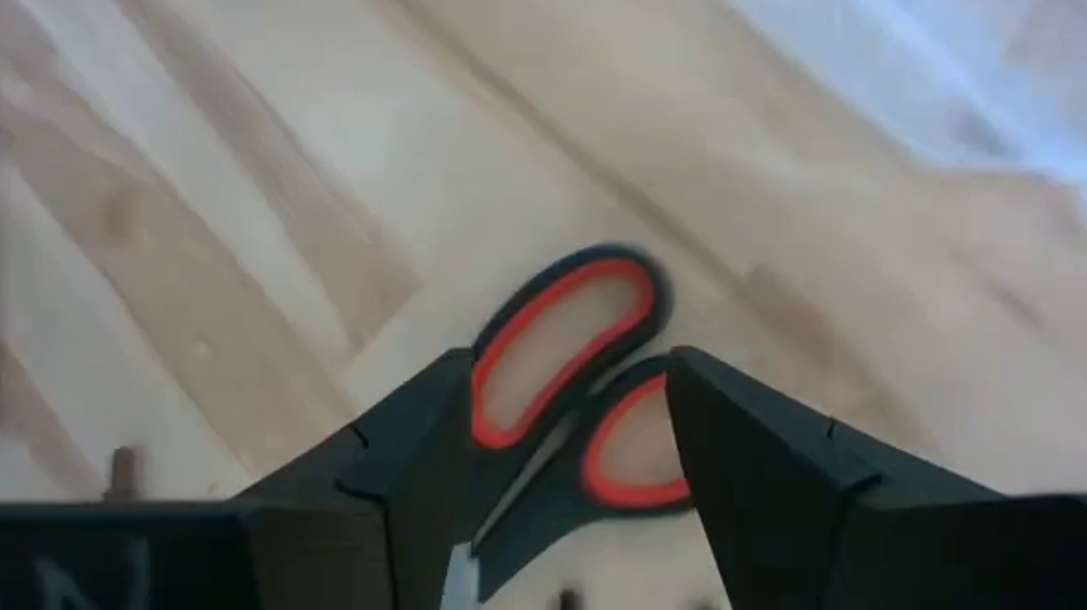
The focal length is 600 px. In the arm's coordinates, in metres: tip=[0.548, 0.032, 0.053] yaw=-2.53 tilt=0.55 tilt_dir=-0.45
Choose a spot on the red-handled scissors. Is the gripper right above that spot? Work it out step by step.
Red-handled scissors: at (574, 381)
Where the gripper would land: (627, 369)
Error right in the image: about -0.014 m
Error up in the image: about -0.004 m
Image right, in the arm's axes = (cos(yaw), sin(yaw)) = (cos(-2.53), sin(-2.53)) = (-0.819, -0.574)
Image up, in the arm's axes = (-sin(yaw), cos(yaw)) = (0.574, -0.819)
Move = error right * image right + error up * image up = -0.014 * (-0.819, -0.574) + (-0.004) * (0.574, -0.819) = (0.009, 0.011) m
New position = tip + move = (0.548, 0.032) + (0.009, 0.011) = (0.557, 0.043) m
Distance to move = sqrt(0.009^2 + 0.011^2) = 0.014 m
Lined up (within 0.02 m)? 0.014 < 0.02, so yes
